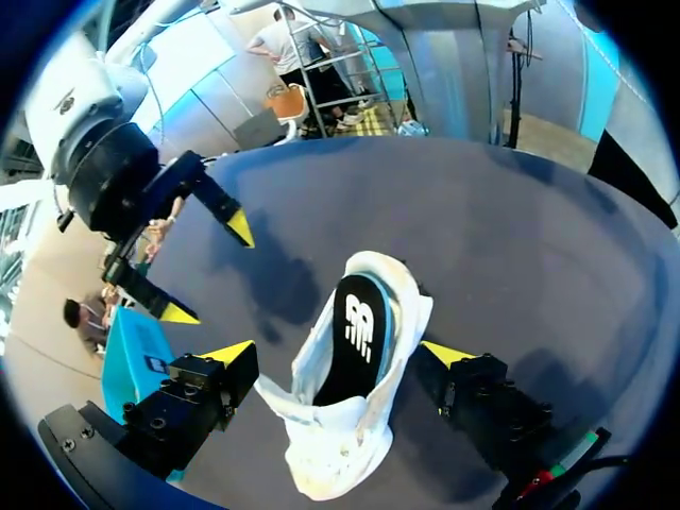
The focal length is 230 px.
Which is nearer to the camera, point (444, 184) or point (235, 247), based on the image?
point (444, 184)

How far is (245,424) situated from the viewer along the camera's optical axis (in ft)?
0.86

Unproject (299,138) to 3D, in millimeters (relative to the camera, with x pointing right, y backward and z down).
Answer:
(-278, -1417, -864)

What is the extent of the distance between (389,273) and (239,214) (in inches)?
5.53

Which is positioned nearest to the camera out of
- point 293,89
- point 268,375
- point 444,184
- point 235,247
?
point 268,375

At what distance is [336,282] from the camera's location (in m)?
0.32

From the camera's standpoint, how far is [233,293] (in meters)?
0.39

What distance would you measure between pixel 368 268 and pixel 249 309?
264mm

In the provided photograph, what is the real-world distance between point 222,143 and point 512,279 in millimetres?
2256

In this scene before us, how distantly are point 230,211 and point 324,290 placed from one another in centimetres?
17.9

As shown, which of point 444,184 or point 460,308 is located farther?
point 444,184

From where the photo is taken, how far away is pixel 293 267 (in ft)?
1.18

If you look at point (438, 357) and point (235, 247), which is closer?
point (438, 357)

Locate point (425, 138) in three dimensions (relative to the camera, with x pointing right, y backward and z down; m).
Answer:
(0.175, -0.379, -0.244)

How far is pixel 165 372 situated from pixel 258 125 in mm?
1482

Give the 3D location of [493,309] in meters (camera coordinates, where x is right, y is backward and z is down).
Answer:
(0.183, -0.214, 0.058)

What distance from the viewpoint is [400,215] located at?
0.32m

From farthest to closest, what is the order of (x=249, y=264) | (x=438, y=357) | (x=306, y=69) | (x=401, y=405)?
(x=306, y=69)
(x=249, y=264)
(x=401, y=405)
(x=438, y=357)

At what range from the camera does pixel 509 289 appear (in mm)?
214

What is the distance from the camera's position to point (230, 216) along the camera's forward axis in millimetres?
181

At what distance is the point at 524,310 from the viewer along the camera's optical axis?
195mm

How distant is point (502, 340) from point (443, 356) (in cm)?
19.5

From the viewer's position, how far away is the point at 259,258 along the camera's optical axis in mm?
404
